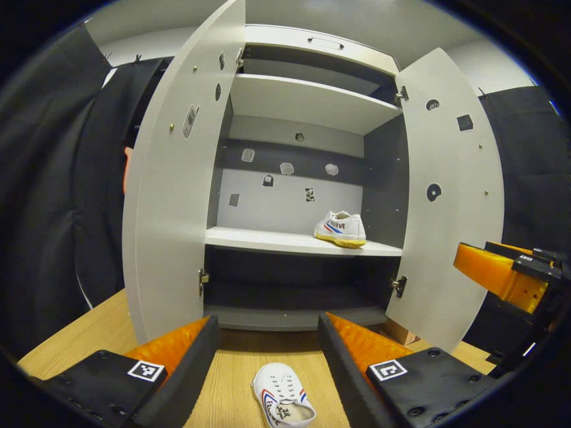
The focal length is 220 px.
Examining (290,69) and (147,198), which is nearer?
(147,198)

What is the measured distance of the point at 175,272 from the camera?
0.748 ft

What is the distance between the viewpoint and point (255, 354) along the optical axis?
0.401 meters

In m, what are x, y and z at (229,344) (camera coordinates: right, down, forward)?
(-0.133, 0.371, 0.424)

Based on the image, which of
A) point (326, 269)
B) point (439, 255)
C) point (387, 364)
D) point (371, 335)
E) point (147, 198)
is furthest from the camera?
point (326, 269)

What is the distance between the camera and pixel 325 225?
484 millimetres

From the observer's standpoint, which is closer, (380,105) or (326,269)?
(380,105)

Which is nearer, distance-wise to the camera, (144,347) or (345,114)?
(144,347)

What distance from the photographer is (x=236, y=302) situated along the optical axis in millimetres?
471

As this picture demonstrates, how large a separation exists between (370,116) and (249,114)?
1.257 ft

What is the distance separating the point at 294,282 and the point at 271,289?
0.301 feet

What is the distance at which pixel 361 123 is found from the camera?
0.596 meters

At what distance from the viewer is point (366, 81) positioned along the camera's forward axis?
542 mm

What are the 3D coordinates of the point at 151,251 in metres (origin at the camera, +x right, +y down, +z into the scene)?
(-0.118, 0.037, 0.159)

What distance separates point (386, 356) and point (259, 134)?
659mm

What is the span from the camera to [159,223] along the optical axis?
17.6 cm

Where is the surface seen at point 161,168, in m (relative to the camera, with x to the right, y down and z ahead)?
(-0.110, -0.048, 0.164)

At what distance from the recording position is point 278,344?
45.3 centimetres

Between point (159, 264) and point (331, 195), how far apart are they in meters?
0.574

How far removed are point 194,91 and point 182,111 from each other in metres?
0.046

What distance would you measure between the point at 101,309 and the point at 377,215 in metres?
0.934

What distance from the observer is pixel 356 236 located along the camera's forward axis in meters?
0.415

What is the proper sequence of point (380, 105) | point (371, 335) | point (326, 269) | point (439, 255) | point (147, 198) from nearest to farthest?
1. point (371, 335)
2. point (147, 198)
3. point (439, 255)
4. point (380, 105)
5. point (326, 269)
